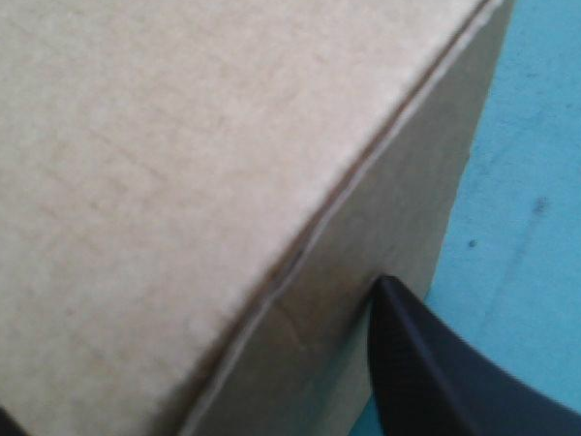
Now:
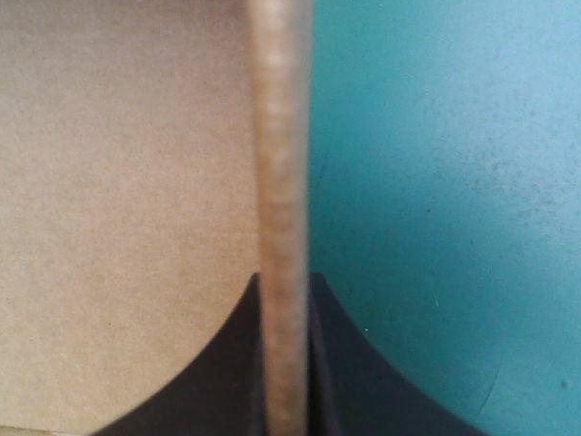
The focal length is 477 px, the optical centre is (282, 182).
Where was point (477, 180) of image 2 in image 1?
hidden
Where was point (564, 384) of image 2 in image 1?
[470, 248]
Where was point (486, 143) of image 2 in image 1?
hidden
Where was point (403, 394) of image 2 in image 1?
on the gripper
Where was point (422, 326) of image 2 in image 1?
hidden
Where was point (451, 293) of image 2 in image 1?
hidden
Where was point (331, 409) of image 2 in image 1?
on the gripper
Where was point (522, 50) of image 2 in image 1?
out of view
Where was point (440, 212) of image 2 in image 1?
hidden
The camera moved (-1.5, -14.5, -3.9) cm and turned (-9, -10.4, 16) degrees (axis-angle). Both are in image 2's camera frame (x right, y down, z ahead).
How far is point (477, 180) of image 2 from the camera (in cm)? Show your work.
Same point in image 1: hidden, so can't triangulate
Estimated depth ≈ 29.3 cm
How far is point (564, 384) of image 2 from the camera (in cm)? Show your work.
Same point in image 1: (470, 248)
Lens distortion: small
Without the rotation = (470, 248) rotated by (9, 10.4, -16) degrees = (579, 104)
Shift in y = 104 - 384 = -280 px
Pixels from centre = 104 - 182 = -78 px
Depth = (focal length * move down - pixels from centre * move ahead) / shift = (477 * (-14.5) - (-78) * (-3.9)) / (-280) = (-6916.5 - 304.2) / (-280) = -7220.7 / (-280) = 25.8 cm
